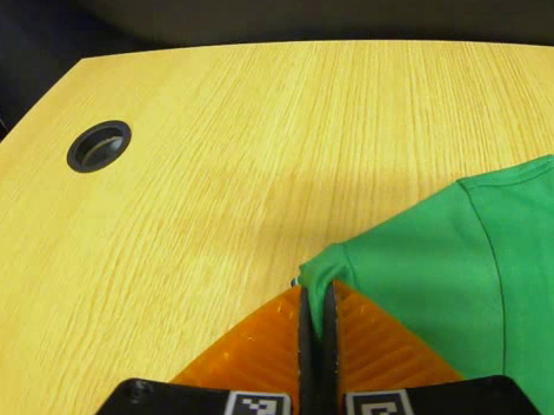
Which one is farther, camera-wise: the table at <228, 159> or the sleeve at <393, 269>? table
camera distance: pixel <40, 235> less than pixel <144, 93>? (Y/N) Y.
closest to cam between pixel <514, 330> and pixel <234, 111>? pixel <514, 330>
